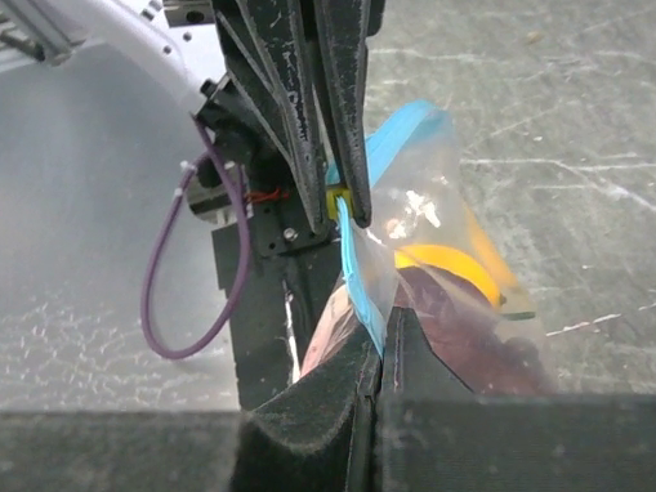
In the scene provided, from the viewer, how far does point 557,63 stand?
22.28 inches

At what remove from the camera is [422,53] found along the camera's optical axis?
0.616m

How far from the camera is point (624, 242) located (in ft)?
1.542

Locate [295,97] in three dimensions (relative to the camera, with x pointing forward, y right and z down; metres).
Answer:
(0.166, -0.009, -0.043)

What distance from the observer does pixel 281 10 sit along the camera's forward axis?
15.7 centimetres

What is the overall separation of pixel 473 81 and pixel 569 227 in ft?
0.643

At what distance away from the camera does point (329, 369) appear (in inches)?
3.86

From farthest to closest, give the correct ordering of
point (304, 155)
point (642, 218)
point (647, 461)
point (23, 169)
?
point (23, 169), point (642, 218), point (304, 155), point (647, 461)

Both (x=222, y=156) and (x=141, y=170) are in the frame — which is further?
(x=141, y=170)

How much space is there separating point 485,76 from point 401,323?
0.524 metres

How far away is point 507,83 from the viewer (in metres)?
0.571

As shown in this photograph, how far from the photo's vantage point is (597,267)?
0.468 metres

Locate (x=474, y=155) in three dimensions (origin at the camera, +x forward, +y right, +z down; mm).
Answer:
(546, 148, -91)

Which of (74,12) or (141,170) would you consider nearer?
(74,12)

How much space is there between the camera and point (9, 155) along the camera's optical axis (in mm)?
699

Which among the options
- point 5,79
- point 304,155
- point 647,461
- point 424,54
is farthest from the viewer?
point 5,79

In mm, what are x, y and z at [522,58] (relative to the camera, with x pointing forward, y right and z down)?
(580, 210, -203)

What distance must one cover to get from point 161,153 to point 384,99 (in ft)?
0.817

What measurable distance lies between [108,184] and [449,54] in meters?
0.396

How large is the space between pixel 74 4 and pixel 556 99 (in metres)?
0.432

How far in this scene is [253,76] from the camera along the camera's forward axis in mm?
199

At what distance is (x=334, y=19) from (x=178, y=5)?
0.232ft

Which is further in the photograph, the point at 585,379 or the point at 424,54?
the point at 424,54
